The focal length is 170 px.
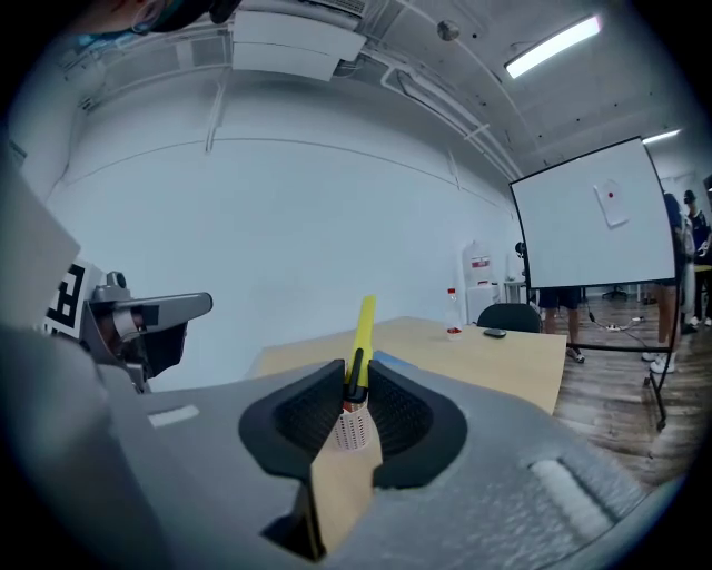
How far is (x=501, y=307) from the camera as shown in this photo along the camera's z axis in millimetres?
880

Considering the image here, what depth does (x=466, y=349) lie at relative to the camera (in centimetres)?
53.3

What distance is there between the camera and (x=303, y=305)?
924 millimetres

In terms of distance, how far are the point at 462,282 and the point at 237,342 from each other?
6.358 ft

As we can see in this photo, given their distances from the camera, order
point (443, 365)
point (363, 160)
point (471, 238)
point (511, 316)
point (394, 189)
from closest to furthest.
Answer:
1. point (443, 365)
2. point (511, 316)
3. point (363, 160)
4. point (394, 189)
5. point (471, 238)

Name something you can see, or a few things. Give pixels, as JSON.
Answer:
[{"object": "knife", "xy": [361, 335]}]

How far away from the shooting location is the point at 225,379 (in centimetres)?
70.2

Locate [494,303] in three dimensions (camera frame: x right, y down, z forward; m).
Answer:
(1.361, 0.223, 1.382)

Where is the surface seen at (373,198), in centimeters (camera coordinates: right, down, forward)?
(12.2, -61.0, 117.1)

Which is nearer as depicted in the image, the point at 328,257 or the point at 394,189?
the point at 328,257

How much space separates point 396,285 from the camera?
1207 mm

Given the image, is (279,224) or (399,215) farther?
(399,215)

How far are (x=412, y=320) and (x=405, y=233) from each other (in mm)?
673

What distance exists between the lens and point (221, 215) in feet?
2.473

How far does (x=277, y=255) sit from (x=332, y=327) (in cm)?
52.7

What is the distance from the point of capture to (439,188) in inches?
60.64

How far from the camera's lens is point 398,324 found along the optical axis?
1009 mm

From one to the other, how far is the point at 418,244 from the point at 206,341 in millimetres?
1588
